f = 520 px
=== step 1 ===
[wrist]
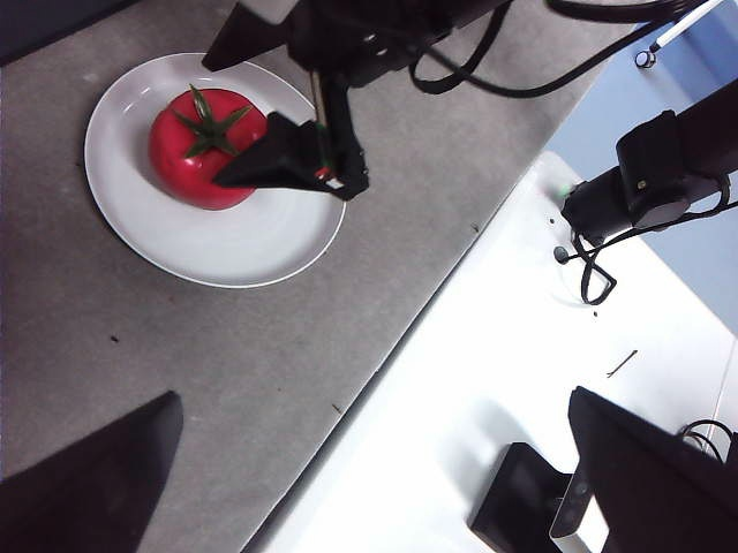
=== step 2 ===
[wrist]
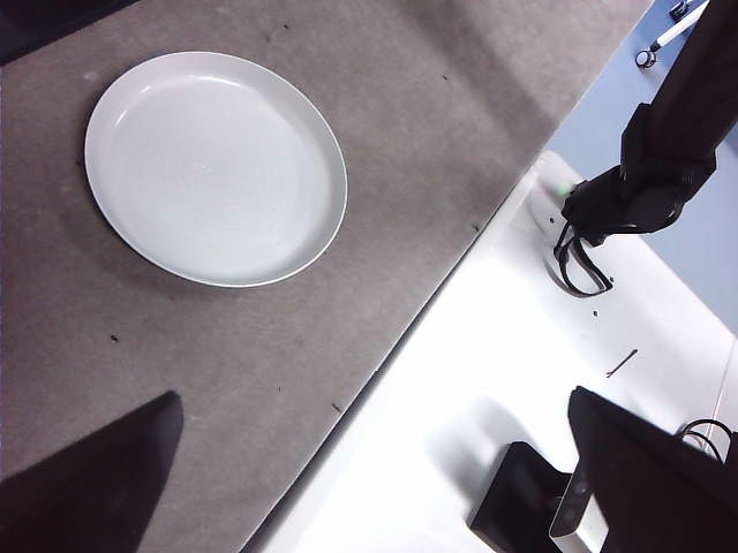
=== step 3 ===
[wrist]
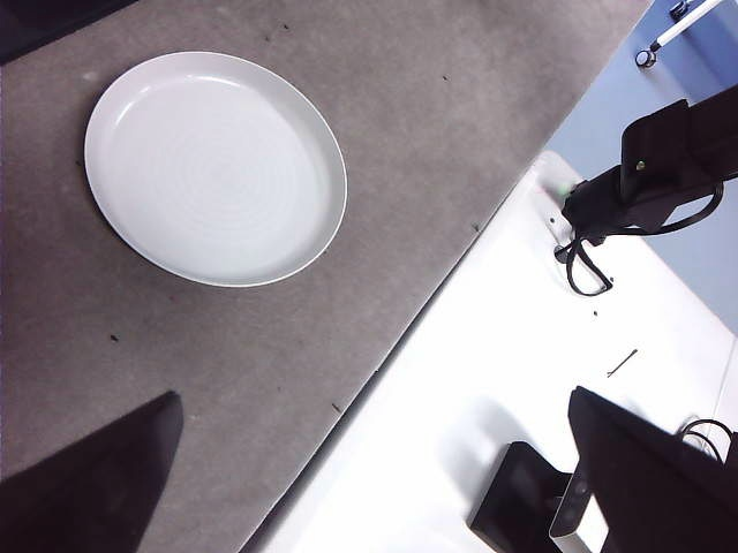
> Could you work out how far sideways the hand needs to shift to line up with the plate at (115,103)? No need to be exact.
18 centimetres to the left.
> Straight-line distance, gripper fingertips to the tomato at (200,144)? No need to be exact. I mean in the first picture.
27 centimetres.
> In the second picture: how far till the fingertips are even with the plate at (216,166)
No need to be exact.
30 centimetres.
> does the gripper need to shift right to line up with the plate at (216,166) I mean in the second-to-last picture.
No.
